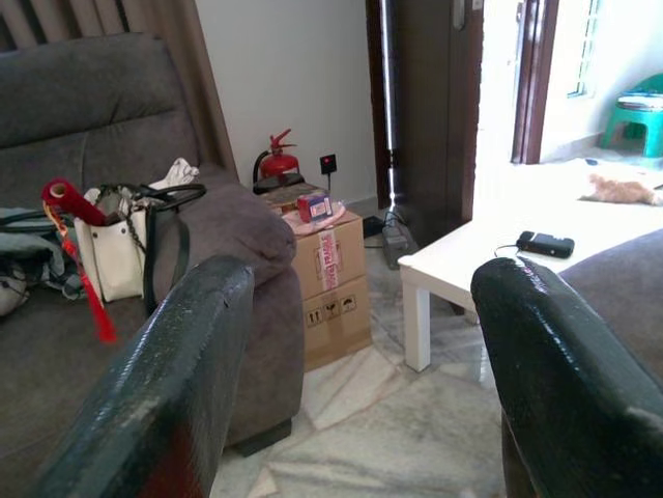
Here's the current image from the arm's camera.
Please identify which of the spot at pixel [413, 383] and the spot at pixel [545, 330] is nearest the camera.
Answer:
spot at pixel [545, 330]
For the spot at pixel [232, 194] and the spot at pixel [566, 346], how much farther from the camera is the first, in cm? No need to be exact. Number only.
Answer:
87
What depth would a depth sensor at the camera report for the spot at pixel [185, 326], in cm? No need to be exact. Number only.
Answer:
7
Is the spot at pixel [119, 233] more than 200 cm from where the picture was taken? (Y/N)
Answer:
N
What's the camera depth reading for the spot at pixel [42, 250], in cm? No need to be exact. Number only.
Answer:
84
